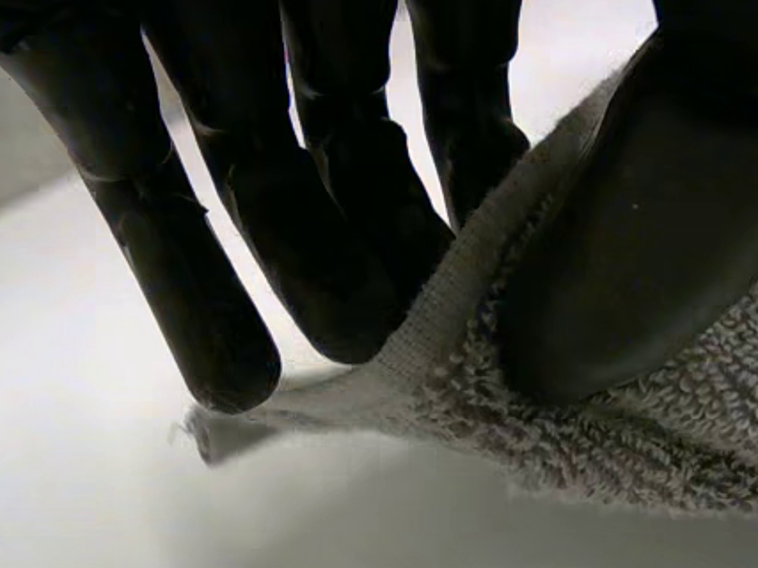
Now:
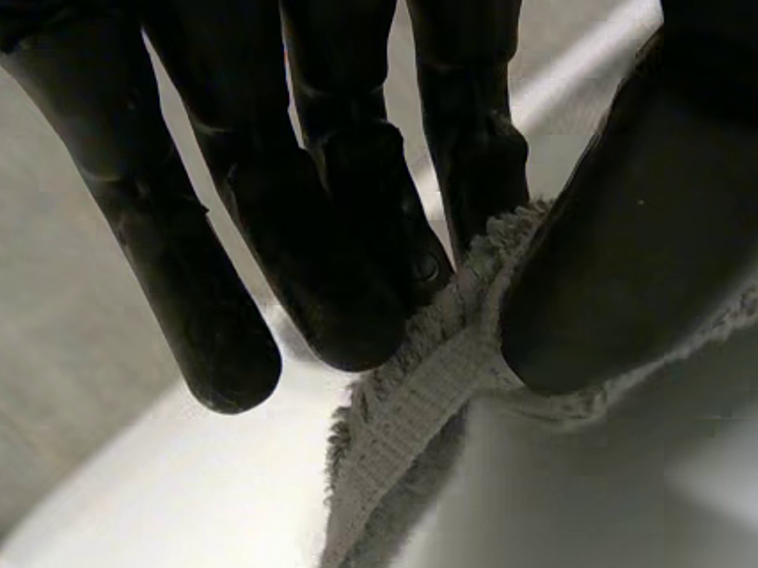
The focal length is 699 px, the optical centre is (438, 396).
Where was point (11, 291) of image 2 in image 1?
out of view
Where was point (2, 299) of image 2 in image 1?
out of view
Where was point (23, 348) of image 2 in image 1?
out of view
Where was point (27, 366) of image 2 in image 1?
out of view
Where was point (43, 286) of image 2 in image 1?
out of view
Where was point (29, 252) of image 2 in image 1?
out of view
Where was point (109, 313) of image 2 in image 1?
out of view
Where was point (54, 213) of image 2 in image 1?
out of view
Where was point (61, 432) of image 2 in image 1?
out of view
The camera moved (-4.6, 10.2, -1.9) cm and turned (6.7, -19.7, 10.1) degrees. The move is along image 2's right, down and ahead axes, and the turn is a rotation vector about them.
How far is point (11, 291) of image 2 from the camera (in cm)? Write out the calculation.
In image 1: out of view, so can't triangulate
Depth: about 56.3 cm
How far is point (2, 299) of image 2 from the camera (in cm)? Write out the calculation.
In image 1: out of view, so can't triangulate
Depth: about 56.1 cm
